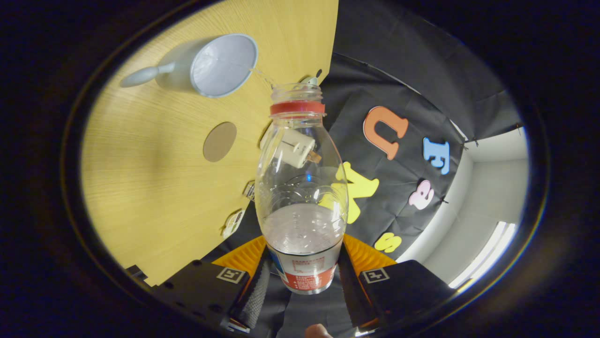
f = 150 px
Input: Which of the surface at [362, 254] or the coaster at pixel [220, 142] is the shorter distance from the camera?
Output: The surface at [362, 254]
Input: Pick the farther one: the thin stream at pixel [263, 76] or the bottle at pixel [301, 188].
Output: The thin stream
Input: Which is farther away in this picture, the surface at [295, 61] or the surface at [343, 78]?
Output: The surface at [343, 78]
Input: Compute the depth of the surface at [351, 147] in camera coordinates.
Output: 86.2cm
